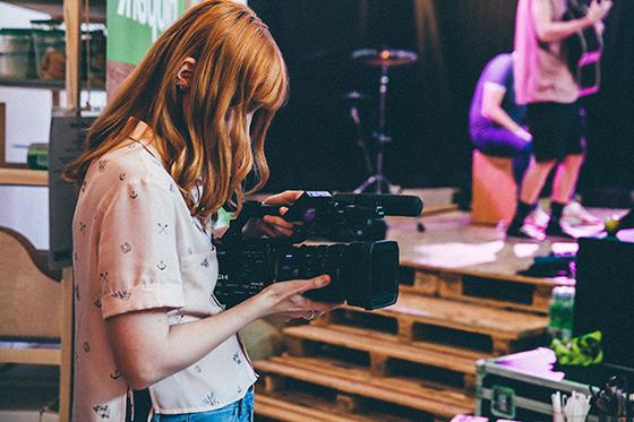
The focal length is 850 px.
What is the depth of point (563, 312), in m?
3.356
